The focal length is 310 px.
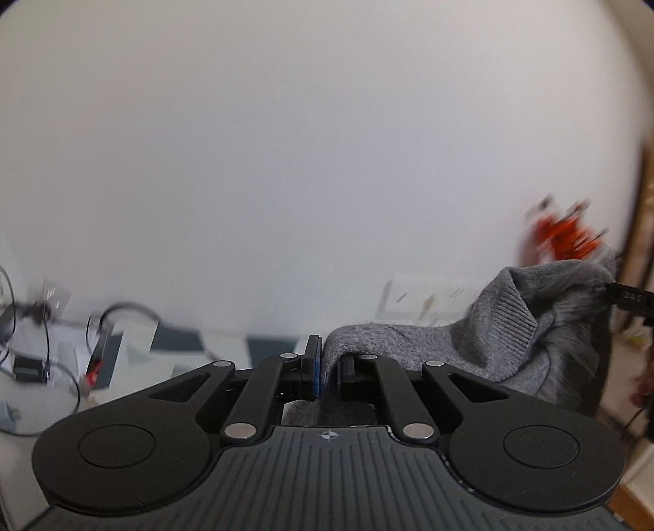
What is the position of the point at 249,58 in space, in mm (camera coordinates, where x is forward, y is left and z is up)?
(399, 129, 353)

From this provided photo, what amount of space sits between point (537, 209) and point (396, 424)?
0.883 meters

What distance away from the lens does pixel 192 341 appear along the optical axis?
1.744ft

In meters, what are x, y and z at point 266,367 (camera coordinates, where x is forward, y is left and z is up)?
(0.094, 0.020, -0.030)

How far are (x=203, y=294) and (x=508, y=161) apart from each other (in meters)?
0.738

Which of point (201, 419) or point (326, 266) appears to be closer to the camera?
point (201, 419)

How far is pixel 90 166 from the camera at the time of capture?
0.357 metres

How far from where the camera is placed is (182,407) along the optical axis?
0.216ft

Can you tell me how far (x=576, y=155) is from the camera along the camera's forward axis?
0.638 metres

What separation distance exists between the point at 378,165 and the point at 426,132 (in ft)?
0.411

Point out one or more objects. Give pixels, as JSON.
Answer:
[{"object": "grey sweater", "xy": [470, 339]}]

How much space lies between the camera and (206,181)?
470 mm

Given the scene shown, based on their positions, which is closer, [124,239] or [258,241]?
[124,239]

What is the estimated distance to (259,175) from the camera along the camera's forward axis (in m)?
0.502

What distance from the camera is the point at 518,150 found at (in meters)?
0.594

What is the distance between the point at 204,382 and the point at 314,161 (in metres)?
0.491

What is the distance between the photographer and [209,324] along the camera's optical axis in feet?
1.895

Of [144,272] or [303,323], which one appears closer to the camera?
[144,272]
